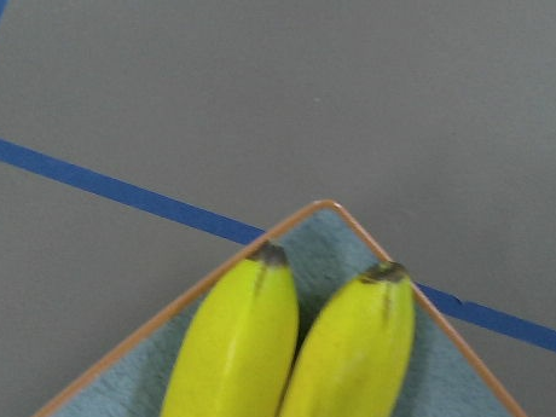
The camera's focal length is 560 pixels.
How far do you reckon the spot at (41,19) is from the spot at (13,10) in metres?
0.015 m.
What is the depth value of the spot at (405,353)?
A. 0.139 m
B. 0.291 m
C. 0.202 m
C. 0.202 m
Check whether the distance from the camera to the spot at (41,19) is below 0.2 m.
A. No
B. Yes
A. No
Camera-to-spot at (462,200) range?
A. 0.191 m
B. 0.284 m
B. 0.284 m
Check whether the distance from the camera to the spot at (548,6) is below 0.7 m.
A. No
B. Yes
B. Yes
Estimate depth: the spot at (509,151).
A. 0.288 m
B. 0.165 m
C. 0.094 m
A. 0.288 m
